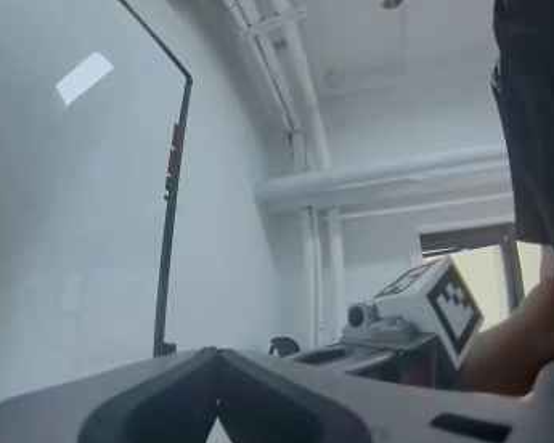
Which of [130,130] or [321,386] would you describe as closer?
[321,386]

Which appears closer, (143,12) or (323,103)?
(143,12)

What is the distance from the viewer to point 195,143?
1.090 metres

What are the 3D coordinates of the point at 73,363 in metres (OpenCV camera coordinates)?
(-0.215, 0.160, 0.180)

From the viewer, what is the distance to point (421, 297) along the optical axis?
6.44 inches

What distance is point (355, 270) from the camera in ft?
6.230

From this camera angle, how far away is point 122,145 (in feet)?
0.981

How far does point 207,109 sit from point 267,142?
3.824ft

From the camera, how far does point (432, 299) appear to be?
0.529 ft

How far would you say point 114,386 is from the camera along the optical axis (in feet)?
0.175

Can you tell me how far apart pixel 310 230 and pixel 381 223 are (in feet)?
1.939

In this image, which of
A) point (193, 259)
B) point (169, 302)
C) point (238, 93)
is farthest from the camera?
point (238, 93)

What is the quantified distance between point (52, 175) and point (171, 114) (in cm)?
29.0

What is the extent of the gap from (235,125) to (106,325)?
63.83 inches

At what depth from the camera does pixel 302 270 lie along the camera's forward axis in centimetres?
201.9

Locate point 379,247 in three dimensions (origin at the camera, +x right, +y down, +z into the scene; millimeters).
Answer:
(817, 203, 1923)

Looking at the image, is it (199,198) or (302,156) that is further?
(302,156)

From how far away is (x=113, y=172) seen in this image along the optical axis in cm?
27.8

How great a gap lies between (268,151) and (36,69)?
7.388 ft

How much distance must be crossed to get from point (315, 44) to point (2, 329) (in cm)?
241.7

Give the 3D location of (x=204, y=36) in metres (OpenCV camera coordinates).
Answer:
(-0.419, -1.256, 1.353)

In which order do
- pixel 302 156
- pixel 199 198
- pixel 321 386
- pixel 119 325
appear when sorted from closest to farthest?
pixel 321 386 < pixel 119 325 < pixel 199 198 < pixel 302 156

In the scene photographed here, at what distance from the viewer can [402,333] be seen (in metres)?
0.167
